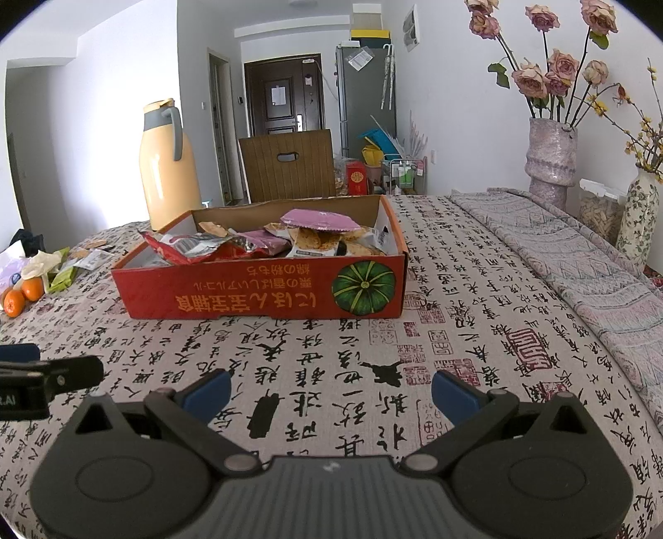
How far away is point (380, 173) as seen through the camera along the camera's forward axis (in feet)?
7.05

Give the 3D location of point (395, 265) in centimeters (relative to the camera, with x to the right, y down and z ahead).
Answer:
(5.5, -3.0, 27.1)

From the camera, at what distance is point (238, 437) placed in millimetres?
195

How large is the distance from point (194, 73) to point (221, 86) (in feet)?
3.63

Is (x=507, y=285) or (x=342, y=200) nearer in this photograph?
(x=507, y=285)

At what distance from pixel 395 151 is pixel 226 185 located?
7.110 feet

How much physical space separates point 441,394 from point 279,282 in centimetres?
19.9

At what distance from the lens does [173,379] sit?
244mm

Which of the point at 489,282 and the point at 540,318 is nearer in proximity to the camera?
the point at 540,318

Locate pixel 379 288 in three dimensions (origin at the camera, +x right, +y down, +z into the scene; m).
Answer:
(0.043, -0.010, 0.283)

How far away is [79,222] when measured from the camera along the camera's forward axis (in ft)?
8.66

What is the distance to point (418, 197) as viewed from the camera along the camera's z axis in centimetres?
72.1

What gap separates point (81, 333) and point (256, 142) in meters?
1.09

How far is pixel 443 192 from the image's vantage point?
1.67 metres

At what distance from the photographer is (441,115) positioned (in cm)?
150.1

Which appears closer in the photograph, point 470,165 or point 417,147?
point 470,165

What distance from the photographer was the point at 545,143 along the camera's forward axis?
498 mm

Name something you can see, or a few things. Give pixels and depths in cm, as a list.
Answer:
- pink packet [319, 220]: 30.2 cm
